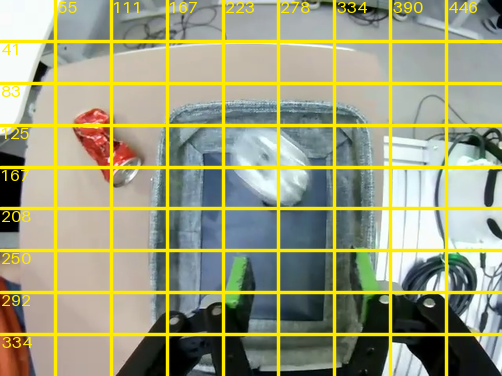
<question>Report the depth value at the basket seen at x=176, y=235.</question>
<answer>That's 336 mm.</answer>
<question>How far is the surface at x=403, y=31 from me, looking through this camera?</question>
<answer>1201 mm.</answer>
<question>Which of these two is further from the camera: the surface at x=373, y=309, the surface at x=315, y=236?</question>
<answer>It's the surface at x=315, y=236.</answer>
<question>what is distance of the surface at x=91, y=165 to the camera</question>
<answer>Maybe 385 mm.</answer>
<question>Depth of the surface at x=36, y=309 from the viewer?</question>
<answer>It's 374 mm away.</answer>
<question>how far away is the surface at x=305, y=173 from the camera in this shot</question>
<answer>307 mm or so.</answer>
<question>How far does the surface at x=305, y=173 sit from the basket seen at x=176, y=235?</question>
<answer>That's roughly 170 mm.</answer>
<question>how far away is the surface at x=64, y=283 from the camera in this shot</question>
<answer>The surface at x=64, y=283 sits about 372 mm away.</answer>
